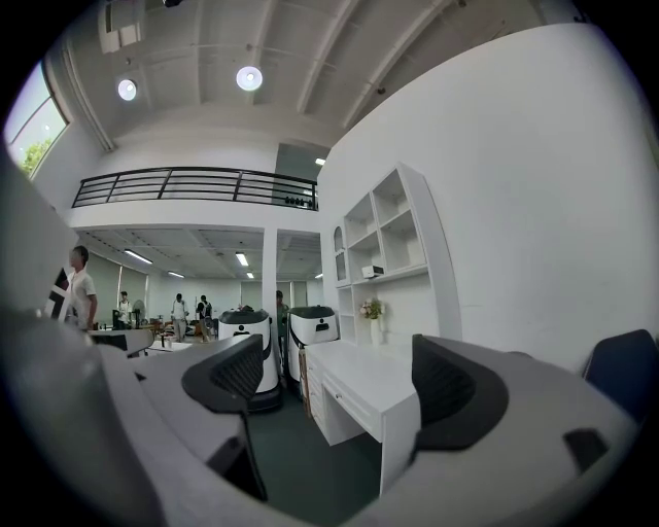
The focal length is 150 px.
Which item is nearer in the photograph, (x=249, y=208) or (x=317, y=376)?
(x=317, y=376)

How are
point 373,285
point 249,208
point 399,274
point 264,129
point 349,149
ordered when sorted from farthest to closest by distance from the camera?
point 264,129 → point 249,208 → point 349,149 → point 373,285 → point 399,274

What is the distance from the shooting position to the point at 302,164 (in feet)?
13.121

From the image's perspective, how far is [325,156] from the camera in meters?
3.840

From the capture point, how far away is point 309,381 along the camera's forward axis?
43.06 inches

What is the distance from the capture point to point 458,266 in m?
0.718

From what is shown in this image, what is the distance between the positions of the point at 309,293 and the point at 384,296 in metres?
6.111

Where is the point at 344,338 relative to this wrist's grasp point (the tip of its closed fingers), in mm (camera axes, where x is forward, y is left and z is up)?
(1277, -109, -665)

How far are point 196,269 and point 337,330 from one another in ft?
19.232

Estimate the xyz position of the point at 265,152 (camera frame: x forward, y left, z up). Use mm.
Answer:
(3131, 1665, 2671)

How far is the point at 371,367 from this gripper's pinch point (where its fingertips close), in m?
0.830

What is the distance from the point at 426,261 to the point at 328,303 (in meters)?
1.839

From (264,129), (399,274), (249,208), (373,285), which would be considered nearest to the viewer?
(399,274)

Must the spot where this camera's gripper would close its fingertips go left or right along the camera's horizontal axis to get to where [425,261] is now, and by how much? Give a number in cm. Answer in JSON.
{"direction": "right", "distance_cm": 43.5}

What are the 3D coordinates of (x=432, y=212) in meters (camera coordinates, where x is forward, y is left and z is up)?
(0.798, -0.583, 0.294)

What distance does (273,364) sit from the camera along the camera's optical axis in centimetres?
144.4

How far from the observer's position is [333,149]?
7.902 ft

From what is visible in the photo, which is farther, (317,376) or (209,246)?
(209,246)

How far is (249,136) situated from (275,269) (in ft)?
11.524

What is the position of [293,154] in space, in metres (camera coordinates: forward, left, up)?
(3.679, 1.085, 2.948)

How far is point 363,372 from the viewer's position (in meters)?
0.689

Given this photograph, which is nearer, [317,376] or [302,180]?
[317,376]

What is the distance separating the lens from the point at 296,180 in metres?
3.078

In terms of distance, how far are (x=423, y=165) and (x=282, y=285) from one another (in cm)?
691.6

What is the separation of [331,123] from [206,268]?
6.402 metres

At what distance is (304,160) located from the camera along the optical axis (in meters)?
3.879

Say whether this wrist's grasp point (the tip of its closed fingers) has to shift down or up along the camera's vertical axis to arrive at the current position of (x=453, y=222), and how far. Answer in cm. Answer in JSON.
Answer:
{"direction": "up", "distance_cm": 28.0}
